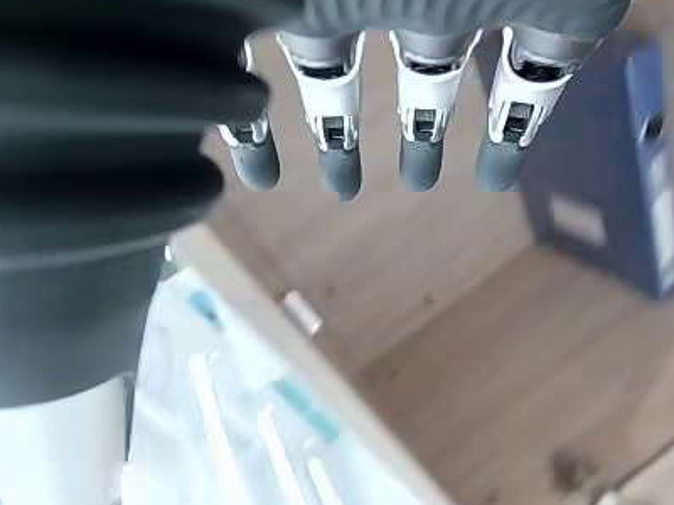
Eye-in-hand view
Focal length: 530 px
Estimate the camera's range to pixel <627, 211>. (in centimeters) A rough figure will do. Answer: approx. 59 cm
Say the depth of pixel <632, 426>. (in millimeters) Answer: approx. 530 mm
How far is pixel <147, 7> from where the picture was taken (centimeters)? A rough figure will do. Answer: approx. 5 cm
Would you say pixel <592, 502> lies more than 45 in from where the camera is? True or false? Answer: false
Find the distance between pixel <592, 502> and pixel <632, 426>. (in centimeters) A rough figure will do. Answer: approx. 9 cm
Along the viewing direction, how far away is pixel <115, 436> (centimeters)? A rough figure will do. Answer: approx. 12 cm
